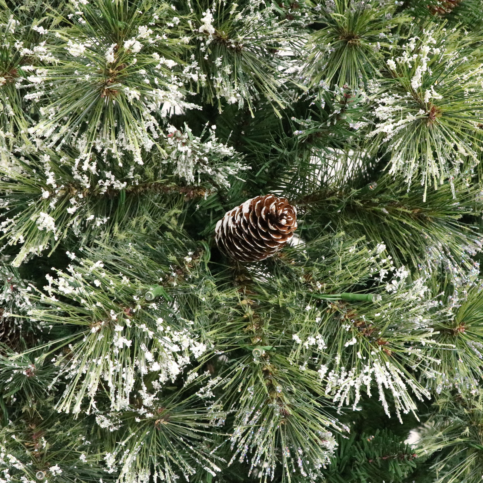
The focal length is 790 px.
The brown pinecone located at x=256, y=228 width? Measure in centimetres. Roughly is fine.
Around 4 cm, I'd say.
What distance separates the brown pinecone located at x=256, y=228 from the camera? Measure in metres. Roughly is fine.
Estimated at 0.53 m.
